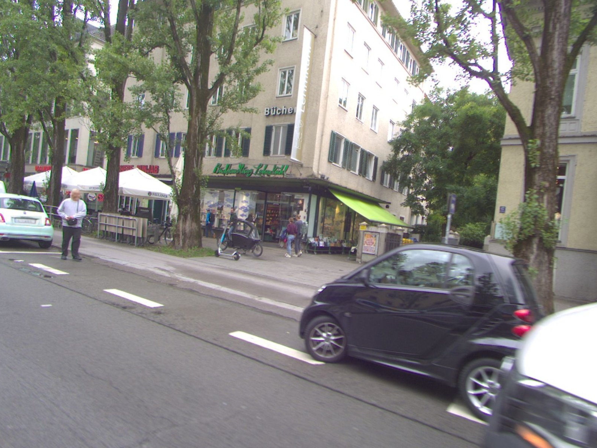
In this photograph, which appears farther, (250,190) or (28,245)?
(250,190)

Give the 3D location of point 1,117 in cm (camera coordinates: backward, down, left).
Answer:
(-2323, -606, 1759)

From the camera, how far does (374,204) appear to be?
23.1 m

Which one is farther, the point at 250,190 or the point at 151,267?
the point at 250,190

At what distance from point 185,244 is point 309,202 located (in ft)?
22.6

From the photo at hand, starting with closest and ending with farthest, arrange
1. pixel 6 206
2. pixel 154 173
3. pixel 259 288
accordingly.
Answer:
pixel 259 288, pixel 6 206, pixel 154 173

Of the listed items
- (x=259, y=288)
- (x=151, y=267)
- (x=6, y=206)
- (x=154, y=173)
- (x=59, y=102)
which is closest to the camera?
(x=259, y=288)

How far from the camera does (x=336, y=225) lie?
21654 millimetres

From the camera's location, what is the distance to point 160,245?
15.7 metres

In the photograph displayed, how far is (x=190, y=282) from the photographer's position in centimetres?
863

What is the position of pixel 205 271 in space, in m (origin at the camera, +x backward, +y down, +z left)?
(-10.08, 1.25, 2.49)

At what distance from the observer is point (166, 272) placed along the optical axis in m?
9.56

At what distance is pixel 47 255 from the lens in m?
10.6

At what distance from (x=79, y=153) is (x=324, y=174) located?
81.0 ft

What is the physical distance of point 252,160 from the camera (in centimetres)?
2135

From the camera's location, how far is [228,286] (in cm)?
841

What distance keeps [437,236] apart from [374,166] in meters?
6.15

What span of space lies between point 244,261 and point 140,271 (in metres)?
4.21

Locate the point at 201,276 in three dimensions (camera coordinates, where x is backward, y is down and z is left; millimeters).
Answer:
(-9276, 1266, 2392)

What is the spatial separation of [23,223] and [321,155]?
499 inches

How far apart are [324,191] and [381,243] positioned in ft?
15.4

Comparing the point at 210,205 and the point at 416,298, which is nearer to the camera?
the point at 416,298

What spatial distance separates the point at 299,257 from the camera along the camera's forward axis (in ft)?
52.8
